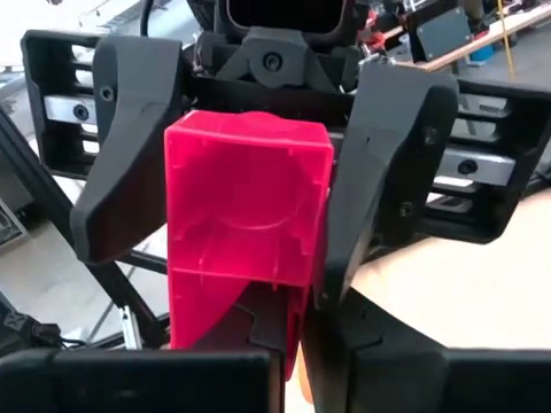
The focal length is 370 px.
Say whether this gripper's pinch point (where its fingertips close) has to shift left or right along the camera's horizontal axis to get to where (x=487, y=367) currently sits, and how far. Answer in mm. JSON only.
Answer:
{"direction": "right", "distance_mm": 16}

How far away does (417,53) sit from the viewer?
2.088 metres

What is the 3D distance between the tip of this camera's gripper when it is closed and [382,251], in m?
0.565

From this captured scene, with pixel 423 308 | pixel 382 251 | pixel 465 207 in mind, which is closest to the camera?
pixel 465 207

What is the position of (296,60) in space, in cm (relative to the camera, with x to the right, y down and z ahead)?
(0.7, -5.3, 13.4)

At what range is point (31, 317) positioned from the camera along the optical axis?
0.718 m

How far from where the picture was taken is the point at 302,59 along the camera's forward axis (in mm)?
135

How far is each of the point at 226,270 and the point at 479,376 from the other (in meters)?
0.053

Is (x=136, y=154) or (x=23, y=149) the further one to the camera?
(x=23, y=149)

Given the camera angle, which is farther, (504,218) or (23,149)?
(23,149)

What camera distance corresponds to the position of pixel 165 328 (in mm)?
708

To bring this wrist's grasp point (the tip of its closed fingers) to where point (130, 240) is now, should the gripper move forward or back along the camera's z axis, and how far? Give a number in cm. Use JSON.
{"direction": "back", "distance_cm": 2.6}

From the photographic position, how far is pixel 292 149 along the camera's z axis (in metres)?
0.070

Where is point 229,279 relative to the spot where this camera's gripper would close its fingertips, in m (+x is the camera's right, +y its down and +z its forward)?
(-0.014, -0.004, -0.029)

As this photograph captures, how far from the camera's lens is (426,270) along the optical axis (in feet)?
1.854

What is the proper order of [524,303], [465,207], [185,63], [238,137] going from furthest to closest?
[524,303]
[465,207]
[185,63]
[238,137]

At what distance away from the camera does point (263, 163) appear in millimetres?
71

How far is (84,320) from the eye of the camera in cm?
289.5

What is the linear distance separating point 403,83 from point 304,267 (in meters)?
0.067

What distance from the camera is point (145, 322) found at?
2.218ft

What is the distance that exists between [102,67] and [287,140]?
0.278ft

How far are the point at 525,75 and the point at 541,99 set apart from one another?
153.41 inches

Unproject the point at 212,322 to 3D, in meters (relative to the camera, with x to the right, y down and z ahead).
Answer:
(-0.015, 0.027, 0.085)

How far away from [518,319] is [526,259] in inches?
4.07

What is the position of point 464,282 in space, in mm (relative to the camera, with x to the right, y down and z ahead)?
(252, 102, 512)

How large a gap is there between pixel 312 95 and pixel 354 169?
0.058 m
